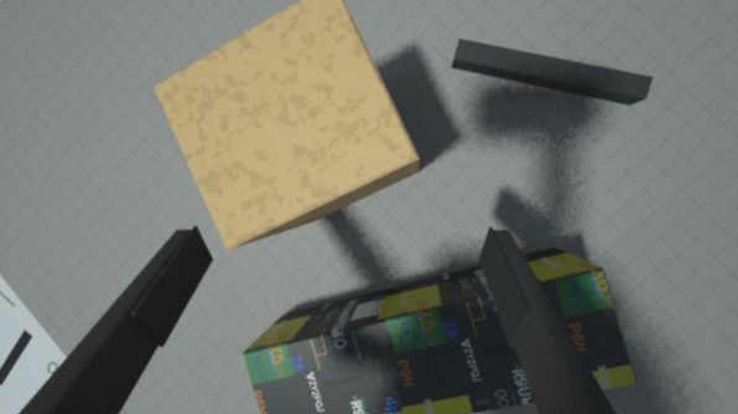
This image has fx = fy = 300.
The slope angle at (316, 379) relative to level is 0°.
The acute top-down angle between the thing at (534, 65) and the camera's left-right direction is 15°.
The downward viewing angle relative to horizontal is 80°.
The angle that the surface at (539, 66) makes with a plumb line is 90°.
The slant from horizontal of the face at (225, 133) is 0°.
